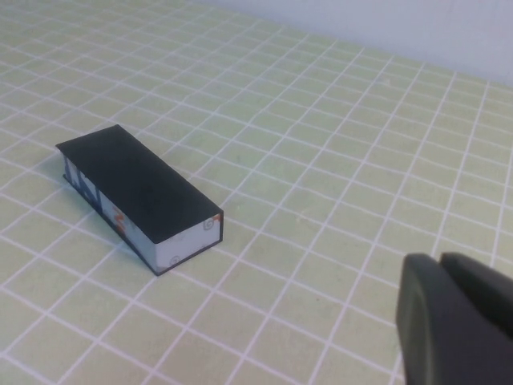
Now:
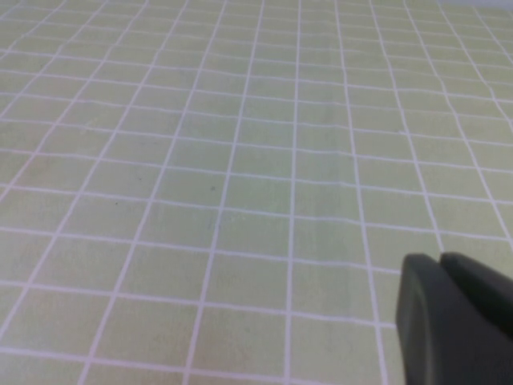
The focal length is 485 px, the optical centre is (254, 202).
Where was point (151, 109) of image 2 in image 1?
[357, 208]
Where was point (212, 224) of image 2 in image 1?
[397, 346]
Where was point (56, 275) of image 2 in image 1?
[265, 355]
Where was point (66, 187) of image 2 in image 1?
[280, 271]
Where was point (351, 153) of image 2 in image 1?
out of view
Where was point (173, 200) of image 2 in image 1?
[365, 309]
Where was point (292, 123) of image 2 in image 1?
[489, 254]
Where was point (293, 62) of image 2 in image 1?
[501, 184]
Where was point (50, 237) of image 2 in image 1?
[263, 316]
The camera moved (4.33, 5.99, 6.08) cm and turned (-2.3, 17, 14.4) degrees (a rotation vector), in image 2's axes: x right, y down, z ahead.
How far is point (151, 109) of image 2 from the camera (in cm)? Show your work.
Same point in image 1: (357, 208)
Lens distortion: small
With the camera's turn undone = (357, 208) rotated by (2.3, -17, -14.4) degrees = (209, 181)
Shift in y = 181 − 109 = 72 px
Pixels from centre = 181 − 202 = -21 px
Depth = (focal length × move down − pixels from centre × move ahead) ÷ shift = (485 × 5.99 − (-21) × 6.08) ÷ 72 = (2905.15 − (-127.68)) ÷ 72 = 3032.83 ÷ 72 = 42.1 cm
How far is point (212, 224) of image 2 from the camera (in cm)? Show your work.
Same point in image 1: (397, 346)
Lens distortion: small
With the camera's turn undone = (397, 346) rotated by (2.3, -17, -14.4) degrees = (277, 298)
Shift in y = 298 − 224 = 74 px
Pixels from centre = 298 − 202 = 96 px
Depth = (focal length × move down − pixels from centre × move ahead) ÷ shift = (485 × 5.99 − 96 × 6.08) ÷ 74 = (2905.15 − 583.68) ÷ 74 = 2321.47 ÷ 74 = 31.4 cm
